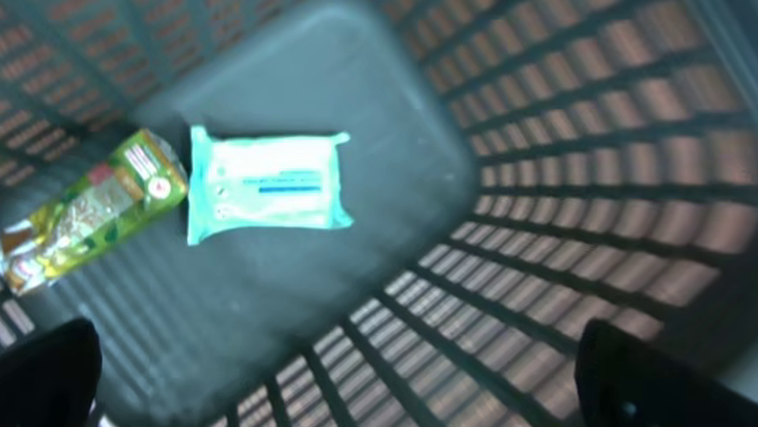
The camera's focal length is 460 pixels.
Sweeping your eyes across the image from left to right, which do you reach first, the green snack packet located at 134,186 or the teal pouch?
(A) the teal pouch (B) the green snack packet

(B) the green snack packet

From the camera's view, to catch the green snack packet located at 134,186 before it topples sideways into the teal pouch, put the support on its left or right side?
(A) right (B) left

(A) right

